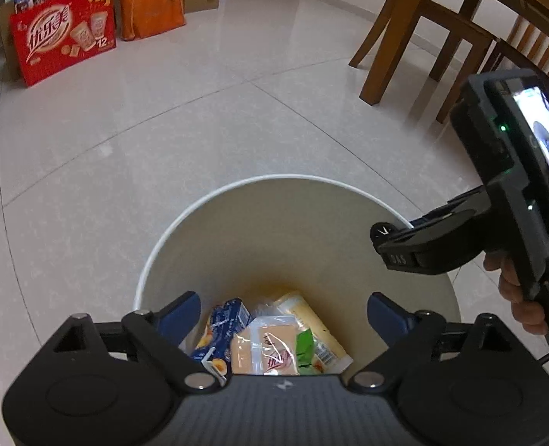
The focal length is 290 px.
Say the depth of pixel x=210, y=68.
approximately 766 millimetres
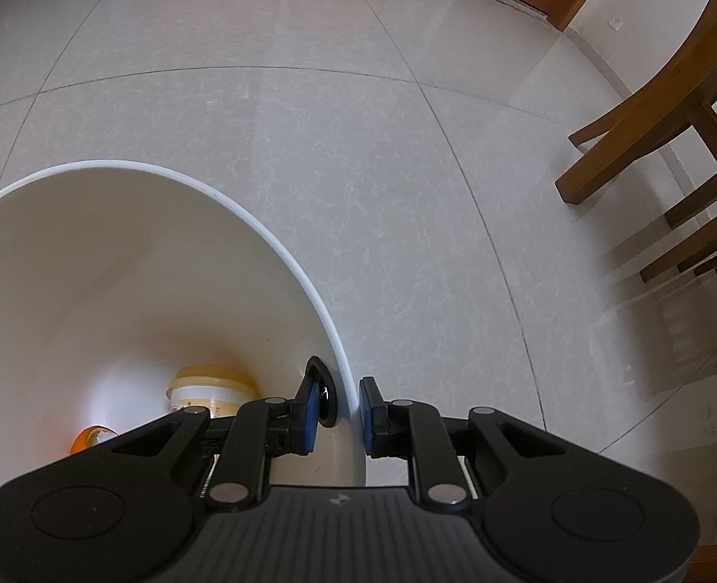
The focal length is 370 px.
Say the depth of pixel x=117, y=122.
approximately 411 millimetres
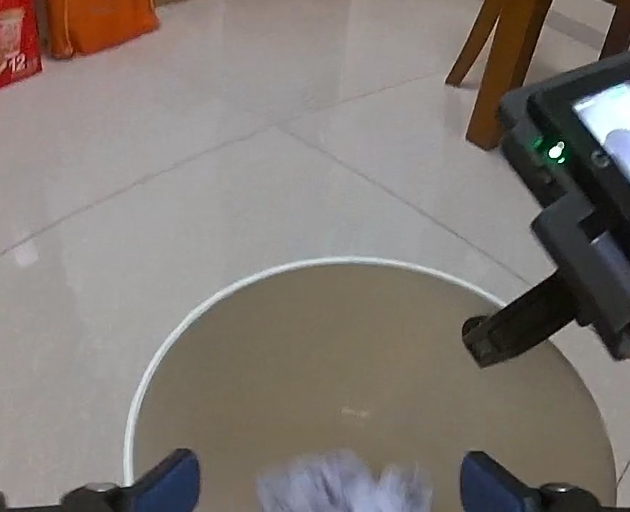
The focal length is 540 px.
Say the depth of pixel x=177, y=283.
approximately 608 millimetres
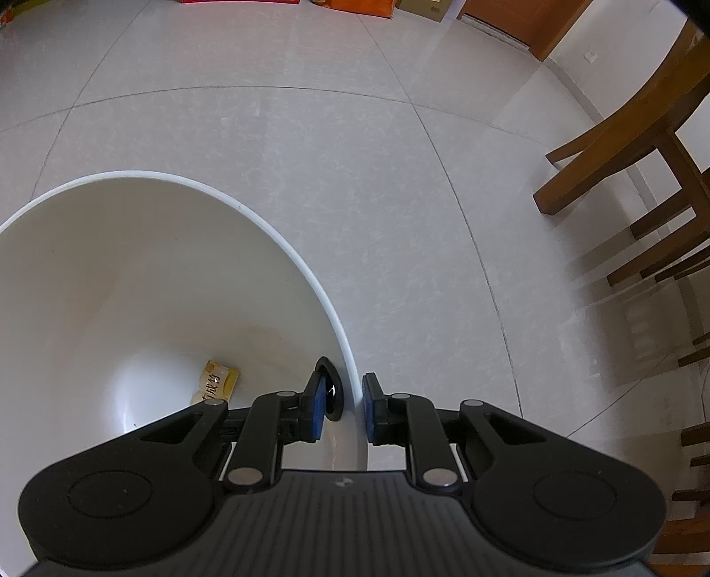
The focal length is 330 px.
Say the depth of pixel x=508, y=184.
approximately 577 millimetres
